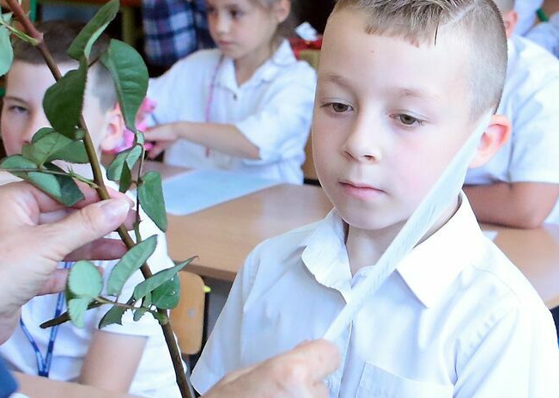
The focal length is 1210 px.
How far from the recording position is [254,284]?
138 cm

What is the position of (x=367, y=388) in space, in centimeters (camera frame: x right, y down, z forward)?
(9, 20, 125)

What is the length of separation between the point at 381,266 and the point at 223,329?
562mm

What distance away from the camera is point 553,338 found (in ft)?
4.06

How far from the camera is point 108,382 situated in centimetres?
204

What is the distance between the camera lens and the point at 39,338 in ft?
7.05

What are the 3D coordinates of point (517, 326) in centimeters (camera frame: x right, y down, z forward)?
(24, 13, 120)

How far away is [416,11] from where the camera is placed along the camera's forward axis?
4.08 ft

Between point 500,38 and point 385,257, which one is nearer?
point 385,257

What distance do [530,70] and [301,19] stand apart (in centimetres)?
298

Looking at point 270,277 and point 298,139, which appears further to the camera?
point 298,139

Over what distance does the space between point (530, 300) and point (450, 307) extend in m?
0.08

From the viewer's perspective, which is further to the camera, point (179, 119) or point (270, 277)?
point (179, 119)

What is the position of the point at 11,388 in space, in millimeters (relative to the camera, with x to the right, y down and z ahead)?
(-141, 100, 634)

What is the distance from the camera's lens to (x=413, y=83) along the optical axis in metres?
1.23

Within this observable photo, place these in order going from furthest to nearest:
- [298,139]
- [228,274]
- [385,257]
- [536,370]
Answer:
[298,139] > [228,274] > [536,370] > [385,257]

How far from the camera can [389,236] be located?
1309mm

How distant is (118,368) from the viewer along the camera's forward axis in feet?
6.70

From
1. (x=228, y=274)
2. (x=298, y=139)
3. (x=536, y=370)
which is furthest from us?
(x=298, y=139)

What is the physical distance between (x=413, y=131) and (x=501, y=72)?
160 mm

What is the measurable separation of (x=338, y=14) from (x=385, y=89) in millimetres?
110

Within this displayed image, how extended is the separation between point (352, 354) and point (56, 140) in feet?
1.51

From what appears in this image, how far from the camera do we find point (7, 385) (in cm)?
63
